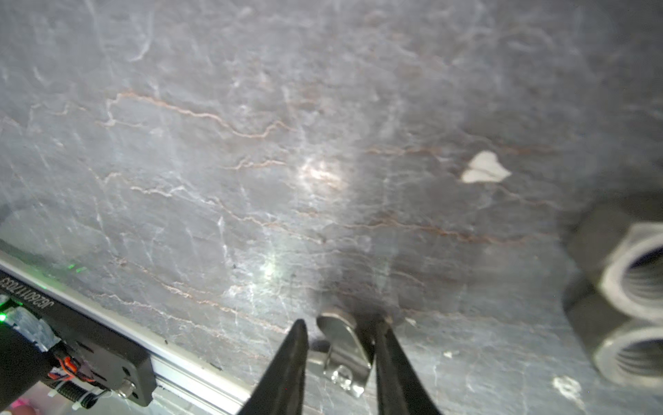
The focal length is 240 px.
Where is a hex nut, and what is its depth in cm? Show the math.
Pixel: (615, 244)
Edges: (615, 200), (615, 306)
Apparent span = 306 - 200 = 106 px
Actual span ≈ 2.3 cm
Depth = focal length · actual span / apparent span = 240 · 2.3 / 106 = 5.2 cm
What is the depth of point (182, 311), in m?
0.136
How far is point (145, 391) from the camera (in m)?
0.179
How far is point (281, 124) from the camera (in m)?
0.071
